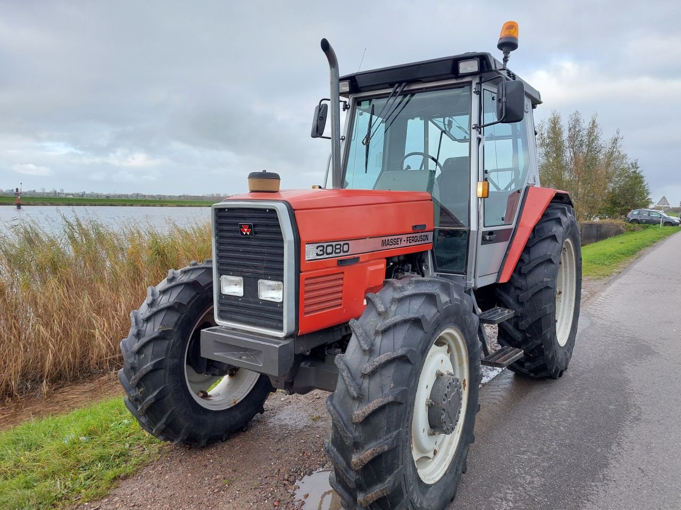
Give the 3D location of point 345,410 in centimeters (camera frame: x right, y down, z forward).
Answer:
(2, 70, 210)

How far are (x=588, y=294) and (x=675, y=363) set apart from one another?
383 cm

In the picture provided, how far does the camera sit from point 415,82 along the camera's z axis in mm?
3498

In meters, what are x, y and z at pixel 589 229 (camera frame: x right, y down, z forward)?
(14.61, -1.48, 27.64)

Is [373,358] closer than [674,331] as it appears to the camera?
Yes

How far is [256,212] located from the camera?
8.08 feet

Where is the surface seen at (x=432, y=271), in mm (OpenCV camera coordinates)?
(667, 122, 3422)

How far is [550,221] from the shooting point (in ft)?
13.7

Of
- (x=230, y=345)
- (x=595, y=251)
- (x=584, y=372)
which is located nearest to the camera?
(x=230, y=345)

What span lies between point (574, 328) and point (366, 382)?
11.4 ft

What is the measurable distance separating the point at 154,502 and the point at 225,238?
147 cm

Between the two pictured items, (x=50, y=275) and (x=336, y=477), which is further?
(x=50, y=275)

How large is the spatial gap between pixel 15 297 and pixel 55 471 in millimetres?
2904

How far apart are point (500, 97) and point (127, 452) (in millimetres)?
3302

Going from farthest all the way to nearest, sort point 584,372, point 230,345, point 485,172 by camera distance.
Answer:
point 584,372 → point 485,172 → point 230,345

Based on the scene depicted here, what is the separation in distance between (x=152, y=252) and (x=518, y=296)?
484 cm

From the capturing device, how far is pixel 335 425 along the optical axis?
209cm

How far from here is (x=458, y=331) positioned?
2.62 meters

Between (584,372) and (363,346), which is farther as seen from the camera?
(584,372)

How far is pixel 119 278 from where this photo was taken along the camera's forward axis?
5.96 meters

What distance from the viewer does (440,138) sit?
3.49 metres

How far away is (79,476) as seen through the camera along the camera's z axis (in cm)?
277

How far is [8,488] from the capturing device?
8.66ft
